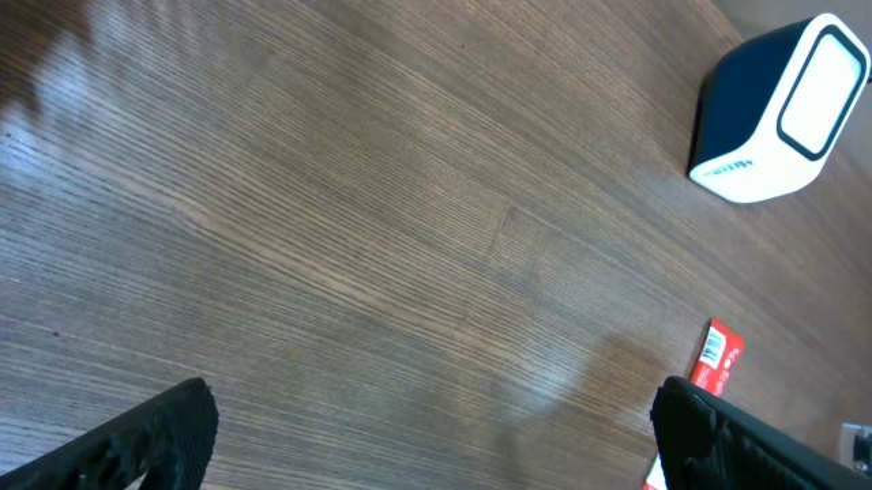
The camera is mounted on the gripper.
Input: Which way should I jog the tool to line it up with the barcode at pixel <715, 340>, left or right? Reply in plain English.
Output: right
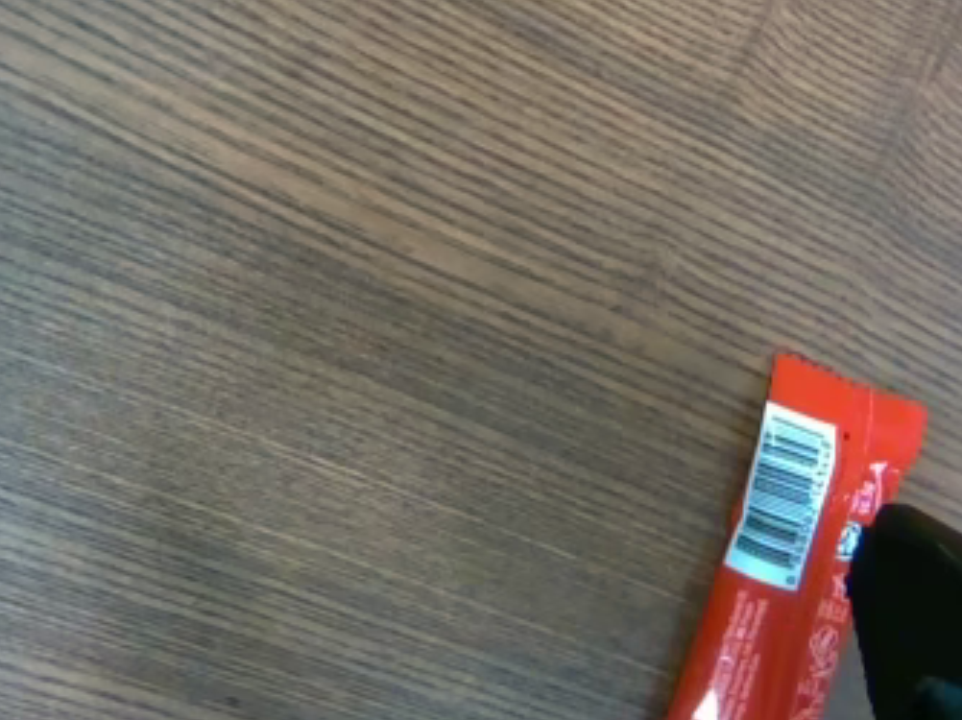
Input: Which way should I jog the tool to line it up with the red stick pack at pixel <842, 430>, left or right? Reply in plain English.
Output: right
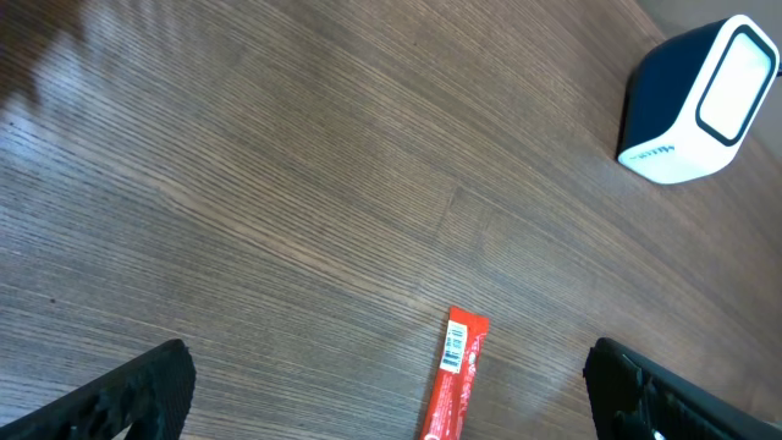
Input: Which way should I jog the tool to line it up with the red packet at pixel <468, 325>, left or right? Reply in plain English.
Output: right
